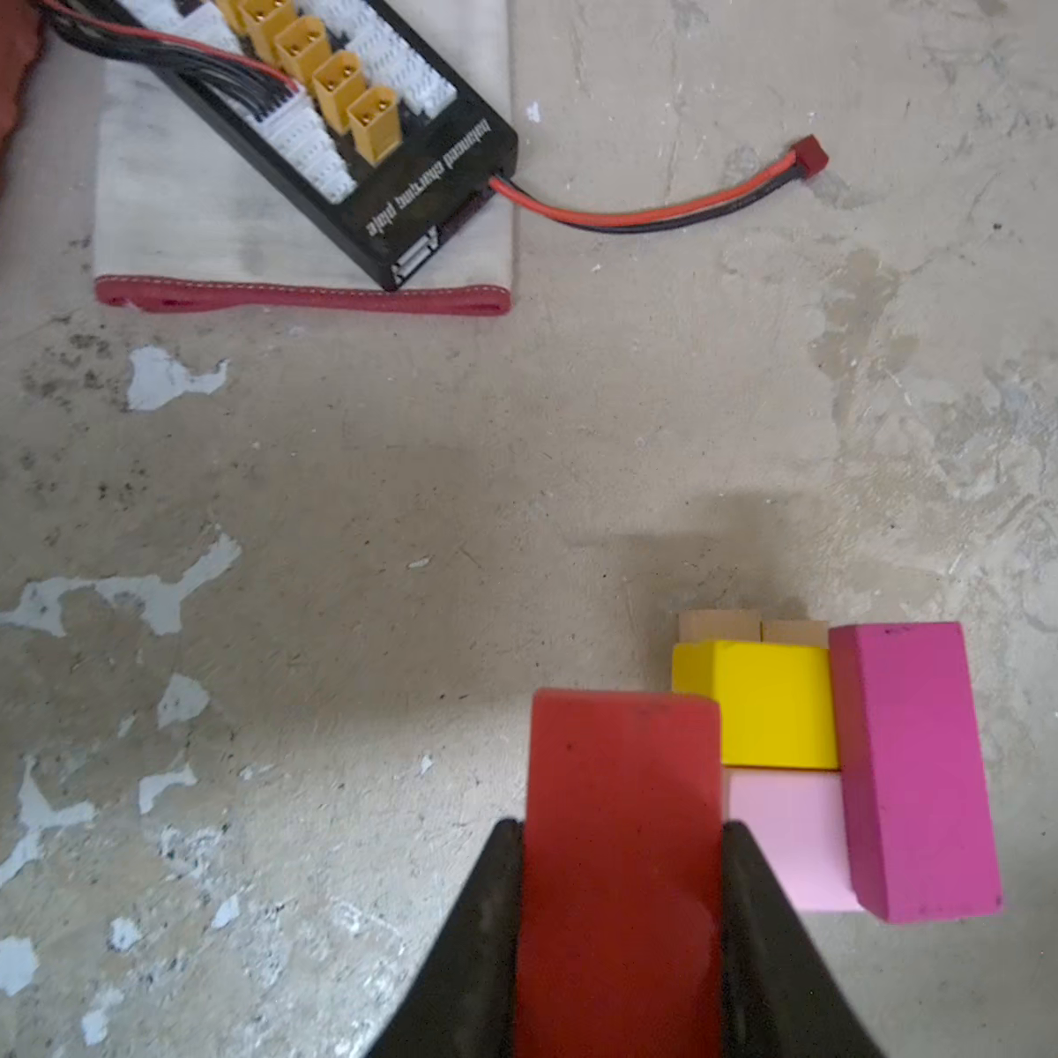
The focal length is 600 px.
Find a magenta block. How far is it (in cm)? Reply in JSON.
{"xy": [913, 777], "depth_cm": 13.5}
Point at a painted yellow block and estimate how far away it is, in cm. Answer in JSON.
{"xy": [766, 681], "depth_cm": 14.9}
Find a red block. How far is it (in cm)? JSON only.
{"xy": [619, 942], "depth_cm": 8.4}
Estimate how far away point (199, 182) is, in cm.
19.8
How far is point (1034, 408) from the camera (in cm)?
24.9
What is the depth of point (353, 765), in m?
0.185
